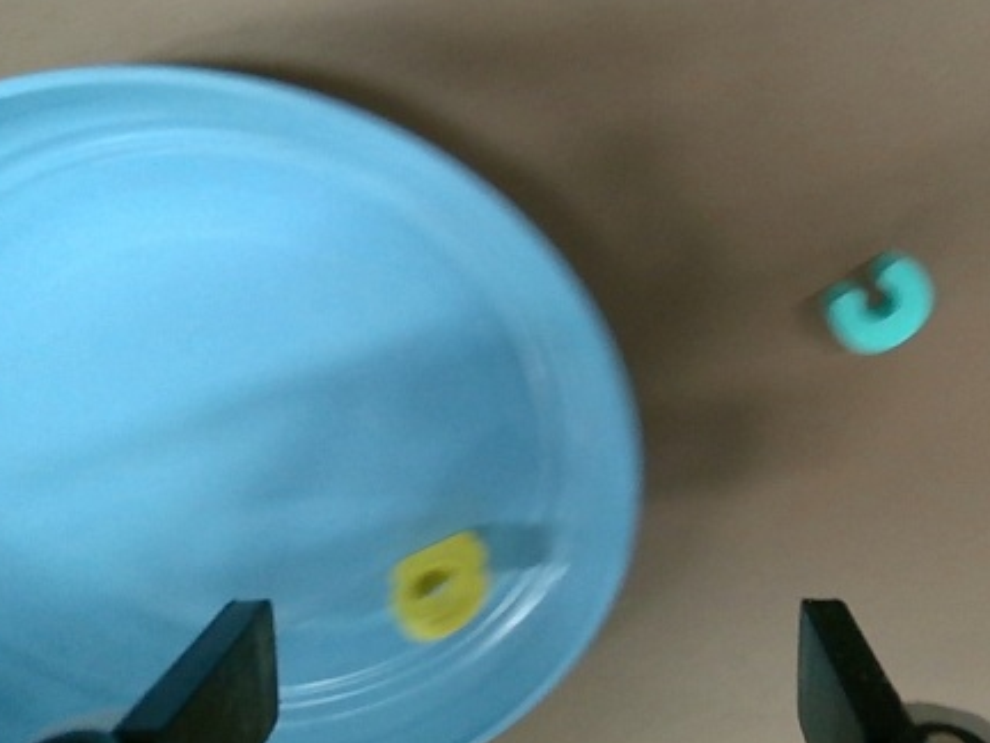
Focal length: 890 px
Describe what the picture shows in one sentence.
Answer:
A blue plate with a small yellow piece on it sits on a brownish surface, with a teal C-shaped piece off to the right and two dark gripper fingers at the bottom.
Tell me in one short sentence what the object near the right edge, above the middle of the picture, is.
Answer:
It is a small teal C-shaped piece.
Do you need to move left to be aligned with the blue plate at <131, 322>? True or false?
Answer:
true
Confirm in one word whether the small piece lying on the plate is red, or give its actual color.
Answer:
Yellow
Which way, up or down in its own camera frame, should the end effector shift to point directly at the blue plate at <131, 322>?
Answer:
up
